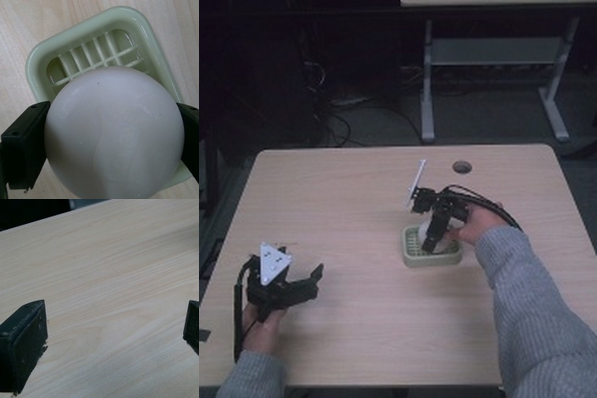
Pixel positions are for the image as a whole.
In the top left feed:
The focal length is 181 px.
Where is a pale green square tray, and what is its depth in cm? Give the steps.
Pixel: (39, 62)
Edges: (30, 54), (162, 54)
Span in the image = 162 - 30 = 132 px
True span ≈ 8.3 cm
Depth = focal length * true span / span in the image = 181 * 8.3 / 132 = 11.4 cm
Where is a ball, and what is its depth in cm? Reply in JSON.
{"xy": [114, 133], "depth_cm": 7.3}
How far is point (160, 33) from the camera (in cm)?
14.0
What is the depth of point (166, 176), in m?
0.077
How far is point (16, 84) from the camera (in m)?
0.149
